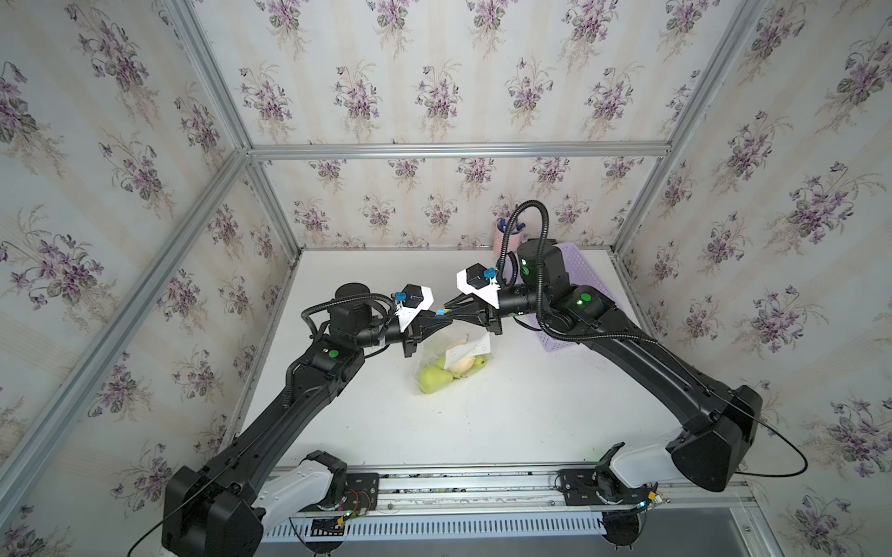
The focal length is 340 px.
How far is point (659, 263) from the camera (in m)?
1.071
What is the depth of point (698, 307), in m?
0.912
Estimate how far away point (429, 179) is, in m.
1.067
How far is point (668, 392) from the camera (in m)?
0.449
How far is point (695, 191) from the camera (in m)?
0.910
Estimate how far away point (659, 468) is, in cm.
54.0
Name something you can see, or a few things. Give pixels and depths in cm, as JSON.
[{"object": "aluminium base rail", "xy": [365, 493], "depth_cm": 73.2}]
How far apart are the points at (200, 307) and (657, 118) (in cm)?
127.3
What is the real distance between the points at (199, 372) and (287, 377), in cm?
45.7
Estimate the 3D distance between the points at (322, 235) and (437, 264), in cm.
42.3
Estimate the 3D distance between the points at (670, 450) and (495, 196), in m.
0.840
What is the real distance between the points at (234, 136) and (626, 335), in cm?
102.9
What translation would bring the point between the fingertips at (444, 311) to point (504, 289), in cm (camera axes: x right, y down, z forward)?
10.2, -4.3, -6.4
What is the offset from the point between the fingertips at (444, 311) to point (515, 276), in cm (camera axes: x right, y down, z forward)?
12.5, -6.5, -4.2
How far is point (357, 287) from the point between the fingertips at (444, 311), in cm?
16.8
